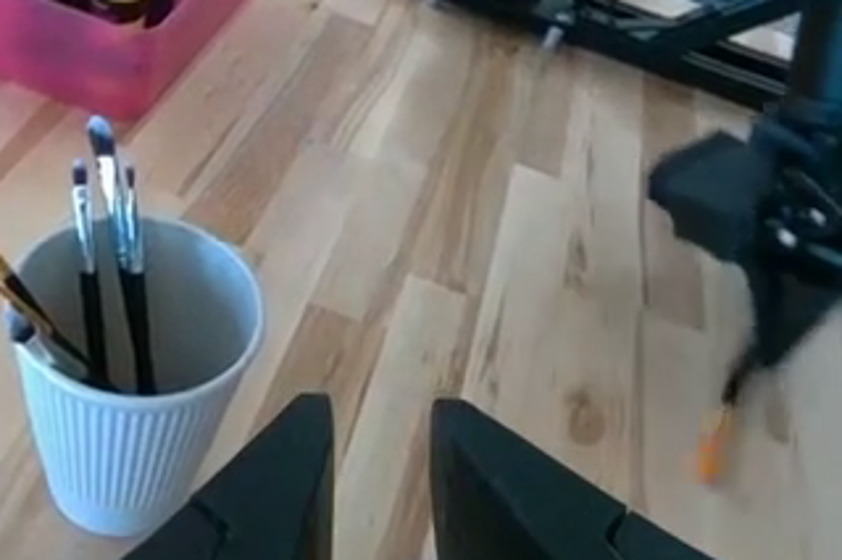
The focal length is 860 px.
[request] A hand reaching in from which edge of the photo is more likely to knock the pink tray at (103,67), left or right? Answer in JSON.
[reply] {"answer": "left"}
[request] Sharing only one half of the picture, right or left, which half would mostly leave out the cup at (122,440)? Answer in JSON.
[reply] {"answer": "right"}
